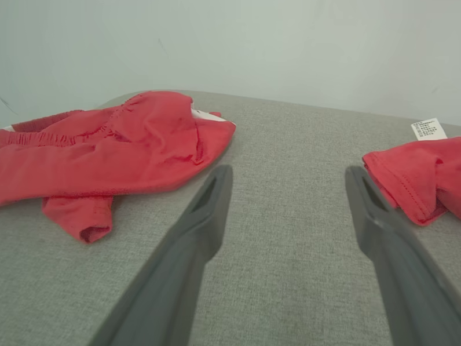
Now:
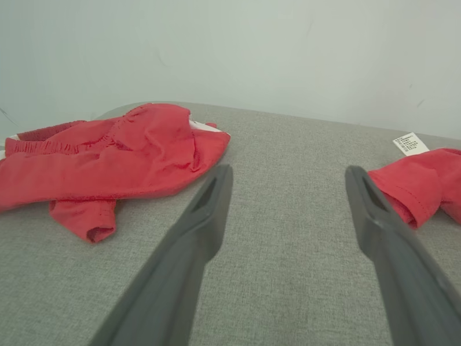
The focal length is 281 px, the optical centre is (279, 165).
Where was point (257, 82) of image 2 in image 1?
[263, 68]
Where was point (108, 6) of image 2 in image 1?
out of view
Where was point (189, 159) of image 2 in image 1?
[191, 151]
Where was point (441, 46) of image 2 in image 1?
[458, 29]
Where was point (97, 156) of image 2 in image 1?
[93, 148]
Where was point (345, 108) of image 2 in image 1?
[355, 95]
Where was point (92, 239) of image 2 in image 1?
[87, 239]
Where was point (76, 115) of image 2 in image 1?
[77, 105]
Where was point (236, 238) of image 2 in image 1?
[243, 238]
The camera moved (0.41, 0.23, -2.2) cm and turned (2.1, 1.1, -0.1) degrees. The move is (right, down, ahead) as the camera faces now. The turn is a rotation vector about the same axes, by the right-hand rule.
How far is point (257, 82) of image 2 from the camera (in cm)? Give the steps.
In image 1: (263, 68)
Lens distortion: small
Corrected for the turn = (263, 68) rotated by (-2.1, -1.1, 0.1) degrees = (258, 79)
Shift in y = 79 - 82 = -3 px, too small to triangulate
Estimated depth ≈ 62.1 cm
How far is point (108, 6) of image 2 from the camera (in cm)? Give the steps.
In image 1: out of view, so can't triangulate
Estimated depth ≈ 56.7 cm
